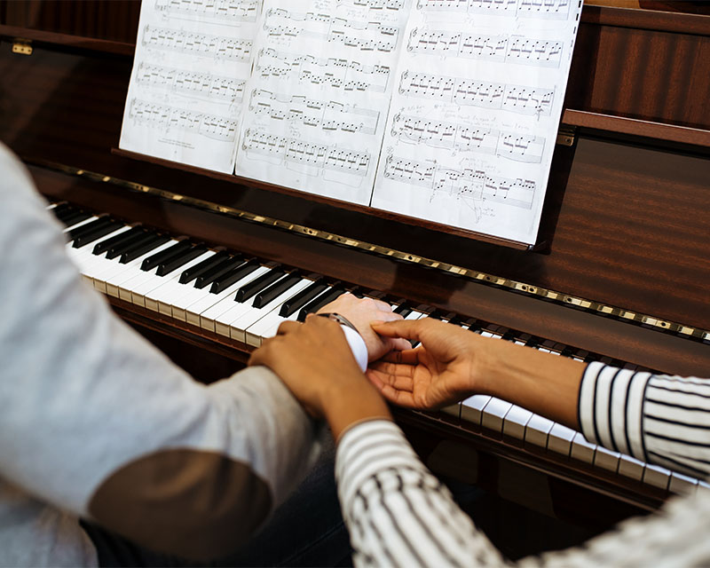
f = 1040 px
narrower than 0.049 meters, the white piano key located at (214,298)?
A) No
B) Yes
B
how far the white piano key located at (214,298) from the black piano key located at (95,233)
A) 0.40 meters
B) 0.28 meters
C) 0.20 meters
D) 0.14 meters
B
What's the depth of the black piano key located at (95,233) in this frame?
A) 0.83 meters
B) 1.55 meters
B
